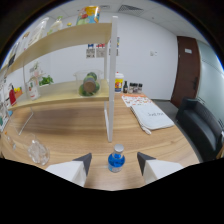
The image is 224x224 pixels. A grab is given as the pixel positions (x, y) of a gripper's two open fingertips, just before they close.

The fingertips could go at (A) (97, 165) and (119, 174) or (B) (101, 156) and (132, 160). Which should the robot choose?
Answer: B

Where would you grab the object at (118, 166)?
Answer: [[107, 152], [126, 160]]

